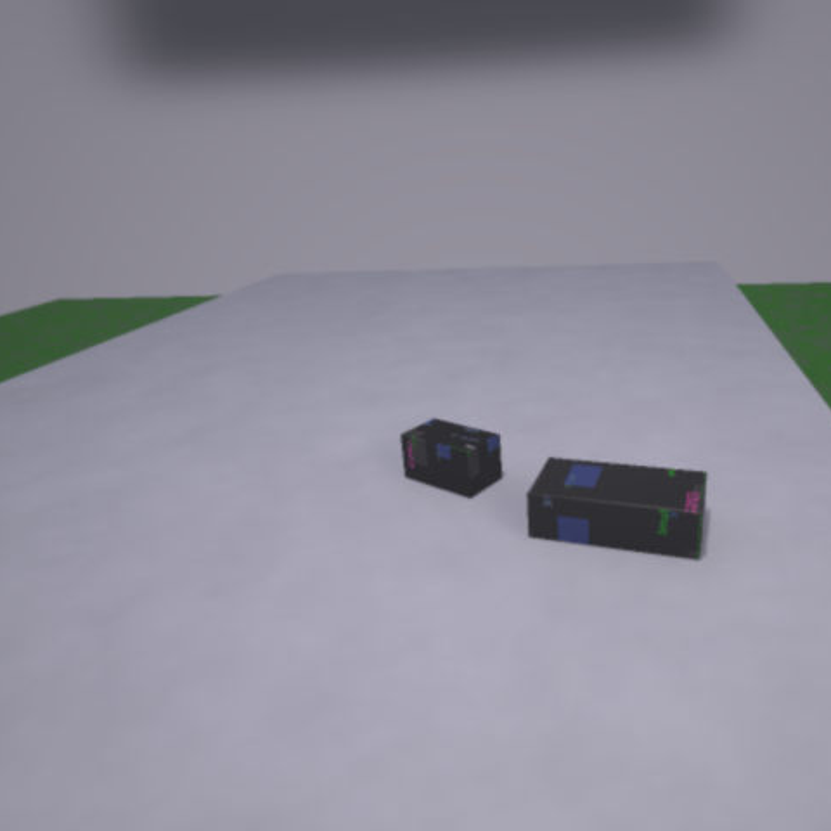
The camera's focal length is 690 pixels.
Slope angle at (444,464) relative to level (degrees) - 90 deg
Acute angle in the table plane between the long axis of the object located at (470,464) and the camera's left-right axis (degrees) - 43 deg
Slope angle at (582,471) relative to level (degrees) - 0 deg
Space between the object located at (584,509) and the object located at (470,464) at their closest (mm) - 44 mm
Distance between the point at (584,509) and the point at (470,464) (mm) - 94 mm
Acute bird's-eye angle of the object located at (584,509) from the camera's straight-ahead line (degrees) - 63 deg
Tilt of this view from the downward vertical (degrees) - 69 deg
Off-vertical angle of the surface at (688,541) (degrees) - 0 deg
